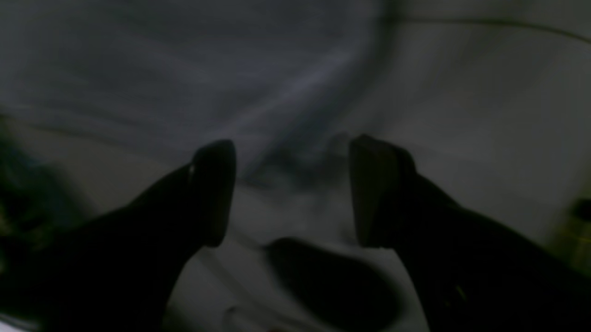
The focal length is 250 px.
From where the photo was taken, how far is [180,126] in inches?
6.92

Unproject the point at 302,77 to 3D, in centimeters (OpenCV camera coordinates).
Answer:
(0.1, -4.2, 11.6)

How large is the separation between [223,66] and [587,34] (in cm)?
13.8

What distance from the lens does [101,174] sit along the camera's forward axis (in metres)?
0.292

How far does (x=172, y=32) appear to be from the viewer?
0.435 ft

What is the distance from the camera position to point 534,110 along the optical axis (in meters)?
0.085

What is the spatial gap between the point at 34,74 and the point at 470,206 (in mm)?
352

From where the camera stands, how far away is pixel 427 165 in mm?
113

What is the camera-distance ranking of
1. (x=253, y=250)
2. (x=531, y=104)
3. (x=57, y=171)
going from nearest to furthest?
(x=531, y=104) → (x=253, y=250) → (x=57, y=171)

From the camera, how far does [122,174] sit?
26.7 cm

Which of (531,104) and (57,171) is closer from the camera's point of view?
(531,104)

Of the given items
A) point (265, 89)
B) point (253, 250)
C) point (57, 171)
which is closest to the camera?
point (265, 89)

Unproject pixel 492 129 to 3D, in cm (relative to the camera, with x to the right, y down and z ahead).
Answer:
(7.2, -1.5, 9.4)

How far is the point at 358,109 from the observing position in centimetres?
11.3

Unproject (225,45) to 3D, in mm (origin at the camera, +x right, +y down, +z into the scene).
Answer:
(-37, -61, 124)

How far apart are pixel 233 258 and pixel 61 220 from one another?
44.6 cm

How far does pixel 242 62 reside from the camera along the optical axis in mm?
125

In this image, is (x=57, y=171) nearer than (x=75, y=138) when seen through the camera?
No

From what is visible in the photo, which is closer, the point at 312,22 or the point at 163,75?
the point at 312,22

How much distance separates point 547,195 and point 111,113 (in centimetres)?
28.0

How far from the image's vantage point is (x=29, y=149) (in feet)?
1.172

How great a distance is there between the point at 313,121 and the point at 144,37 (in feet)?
0.360
